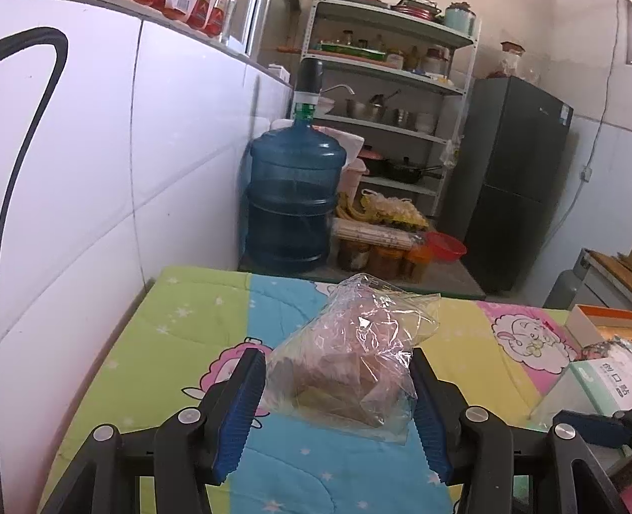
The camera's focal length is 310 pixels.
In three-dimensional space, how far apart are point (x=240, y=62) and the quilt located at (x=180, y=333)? Approximately 21.8 in.
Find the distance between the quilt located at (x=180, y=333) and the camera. It's about 9.3 in away.
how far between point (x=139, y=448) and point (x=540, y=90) I'd say 84.2 in.
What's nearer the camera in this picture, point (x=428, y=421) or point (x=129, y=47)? That would be point (x=428, y=421).
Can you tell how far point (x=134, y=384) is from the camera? It's roughly 7.1 in from the lens.
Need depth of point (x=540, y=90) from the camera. Estimated at 51.0 in.
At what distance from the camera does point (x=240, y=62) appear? Around 21.1 in.
